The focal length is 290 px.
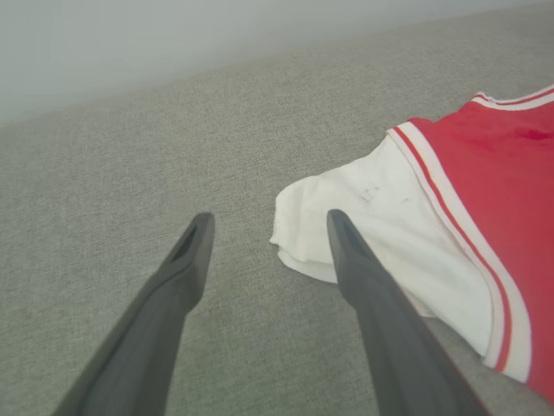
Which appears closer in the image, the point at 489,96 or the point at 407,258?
the point at 407,258

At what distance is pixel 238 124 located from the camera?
235mm

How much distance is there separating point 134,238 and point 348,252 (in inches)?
6.01

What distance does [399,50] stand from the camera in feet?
0.919

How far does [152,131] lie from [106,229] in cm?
9.5

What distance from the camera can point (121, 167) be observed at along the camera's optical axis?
0.222 metres

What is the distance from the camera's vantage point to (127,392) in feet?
0.182

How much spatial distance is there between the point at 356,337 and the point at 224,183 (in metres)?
0.127

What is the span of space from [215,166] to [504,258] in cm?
18.8

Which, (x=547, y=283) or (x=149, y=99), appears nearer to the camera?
(x=547, y=283)

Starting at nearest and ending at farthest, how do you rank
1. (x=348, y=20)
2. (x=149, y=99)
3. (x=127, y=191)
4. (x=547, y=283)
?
(x=547, y=283)
(x=127, y=191)
(x=149, y=99)
(x=348, y=20)

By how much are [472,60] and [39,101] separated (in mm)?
560

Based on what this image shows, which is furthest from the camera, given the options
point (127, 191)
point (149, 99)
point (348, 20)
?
point (348, 20)

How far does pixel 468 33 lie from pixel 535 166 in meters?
0.201

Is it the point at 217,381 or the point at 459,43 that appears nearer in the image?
the point at 217,381

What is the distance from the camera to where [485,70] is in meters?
0.248

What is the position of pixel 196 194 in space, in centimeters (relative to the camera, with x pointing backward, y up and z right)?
(-20.0, 0.9, -5.5)

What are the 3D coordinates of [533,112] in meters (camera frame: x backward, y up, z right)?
(-0.197, 0.070, 0.189)

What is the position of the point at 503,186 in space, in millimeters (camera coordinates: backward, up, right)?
(-171, 14, 141)

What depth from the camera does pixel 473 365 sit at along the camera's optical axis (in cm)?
13.6

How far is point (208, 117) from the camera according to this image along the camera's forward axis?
0.805 ft

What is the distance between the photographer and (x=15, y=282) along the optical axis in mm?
179

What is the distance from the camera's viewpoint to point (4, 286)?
7.03 inches
